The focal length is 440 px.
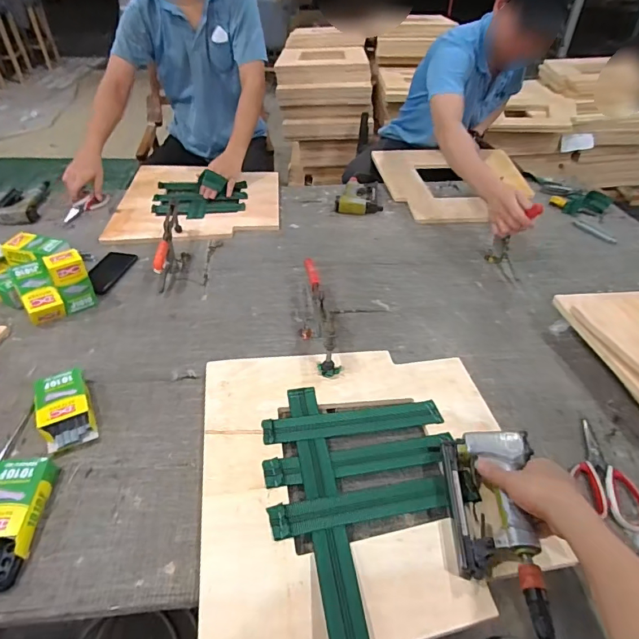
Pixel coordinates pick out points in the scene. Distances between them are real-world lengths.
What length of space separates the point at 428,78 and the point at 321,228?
24.01 inches

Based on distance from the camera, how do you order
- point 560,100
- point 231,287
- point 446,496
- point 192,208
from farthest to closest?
1. point 560,100
2. point 192,208
3. point 231,287
4. point 446,496

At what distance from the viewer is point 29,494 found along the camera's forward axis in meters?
0.60

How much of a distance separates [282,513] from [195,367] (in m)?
0.34

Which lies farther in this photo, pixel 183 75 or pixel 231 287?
pixel 183 75

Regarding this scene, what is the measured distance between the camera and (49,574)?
547 millimetres

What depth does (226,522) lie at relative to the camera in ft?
1.91

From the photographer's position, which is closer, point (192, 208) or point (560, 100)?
point (192, 208)

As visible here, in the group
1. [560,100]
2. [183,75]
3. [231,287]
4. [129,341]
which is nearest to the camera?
[129,341]

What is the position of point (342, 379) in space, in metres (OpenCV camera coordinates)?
(0.041, 0.108, 0.790)

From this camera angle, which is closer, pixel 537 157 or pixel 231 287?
pixel 231 287

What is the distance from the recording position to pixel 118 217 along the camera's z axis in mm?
1226

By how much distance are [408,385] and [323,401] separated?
6.14 inches

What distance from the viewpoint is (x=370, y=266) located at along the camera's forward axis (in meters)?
1.08

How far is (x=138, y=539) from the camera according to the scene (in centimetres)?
58.4

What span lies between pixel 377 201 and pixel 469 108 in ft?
1.56

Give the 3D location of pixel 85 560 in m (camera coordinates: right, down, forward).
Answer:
(-0.300, 0.309, 0.562)

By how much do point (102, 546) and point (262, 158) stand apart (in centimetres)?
149.1

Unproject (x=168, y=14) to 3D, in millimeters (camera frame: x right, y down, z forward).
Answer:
(-464, -938, 1345)

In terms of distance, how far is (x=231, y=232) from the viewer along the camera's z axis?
47.55 inches

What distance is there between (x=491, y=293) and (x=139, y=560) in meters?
0.87

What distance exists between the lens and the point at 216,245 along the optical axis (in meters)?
1.16

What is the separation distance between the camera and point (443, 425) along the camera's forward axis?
2.354 feet
